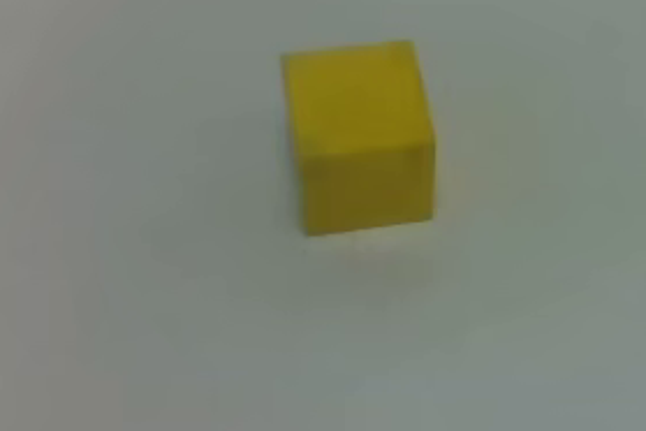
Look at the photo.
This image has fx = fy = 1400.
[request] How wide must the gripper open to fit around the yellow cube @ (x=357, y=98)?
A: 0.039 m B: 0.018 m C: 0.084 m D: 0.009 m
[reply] A: 0.039 m
